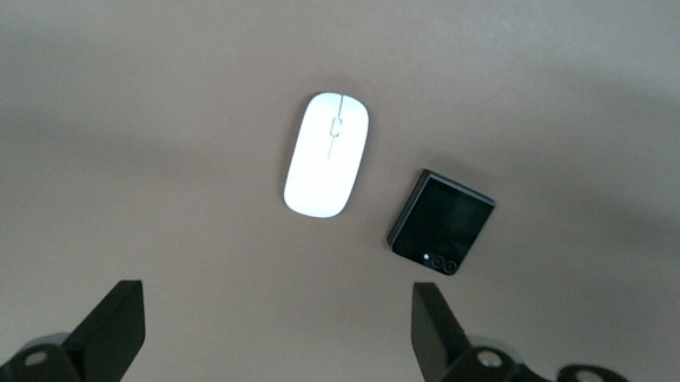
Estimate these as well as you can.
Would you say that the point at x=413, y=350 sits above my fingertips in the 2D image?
No.
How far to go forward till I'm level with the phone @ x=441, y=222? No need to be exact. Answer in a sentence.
Looking down the gripper's axis, the fingertips are behind the phone @ x=441, y=222 by 0.24 m.
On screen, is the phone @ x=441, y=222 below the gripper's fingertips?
No.
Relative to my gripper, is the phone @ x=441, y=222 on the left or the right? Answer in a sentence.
To reach the phone @ x=441, y=222, the hand has to go right.
